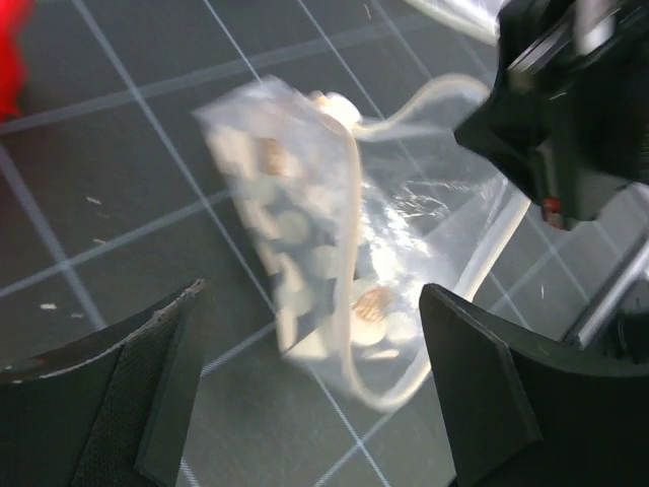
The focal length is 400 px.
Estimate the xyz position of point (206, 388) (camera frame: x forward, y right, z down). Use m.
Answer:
(0.266, -0.080, 0.096)

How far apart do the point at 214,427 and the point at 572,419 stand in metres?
0.25

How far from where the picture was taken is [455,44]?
0.52m

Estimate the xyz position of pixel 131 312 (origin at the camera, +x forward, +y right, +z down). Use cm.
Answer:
(26.4, -13.0, 4.5)

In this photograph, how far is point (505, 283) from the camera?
0.41 meters

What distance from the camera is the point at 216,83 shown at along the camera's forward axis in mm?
353

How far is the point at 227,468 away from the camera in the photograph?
0.26 m

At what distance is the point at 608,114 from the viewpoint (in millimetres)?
136

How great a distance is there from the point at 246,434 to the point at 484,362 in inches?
8.59

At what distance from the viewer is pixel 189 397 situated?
0.12 meters

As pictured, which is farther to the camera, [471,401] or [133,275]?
[133,275]

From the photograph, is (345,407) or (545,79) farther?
(345,407)

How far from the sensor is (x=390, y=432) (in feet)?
1.00

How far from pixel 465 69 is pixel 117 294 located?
47.8 centimetres

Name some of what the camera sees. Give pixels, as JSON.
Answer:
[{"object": "bag", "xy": [294, 244]}]

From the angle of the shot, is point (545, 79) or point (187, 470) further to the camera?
point (187, 470)

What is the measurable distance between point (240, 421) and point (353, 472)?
0.09 meters

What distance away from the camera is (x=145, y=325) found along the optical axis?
0.329 ft
